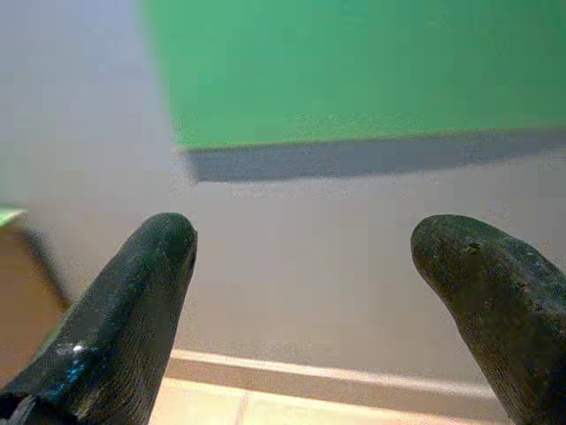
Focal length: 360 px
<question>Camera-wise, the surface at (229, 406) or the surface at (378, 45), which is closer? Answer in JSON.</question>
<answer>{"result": "surface at (378, 45)"}</answer>
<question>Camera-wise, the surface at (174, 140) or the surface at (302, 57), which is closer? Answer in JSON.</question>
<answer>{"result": "surface at (302, 57)"}</answer>
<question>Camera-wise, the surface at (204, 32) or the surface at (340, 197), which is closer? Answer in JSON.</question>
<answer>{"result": "surface at (204, 32)"}</answer>
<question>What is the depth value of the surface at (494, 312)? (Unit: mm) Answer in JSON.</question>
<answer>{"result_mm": 72}</answer>
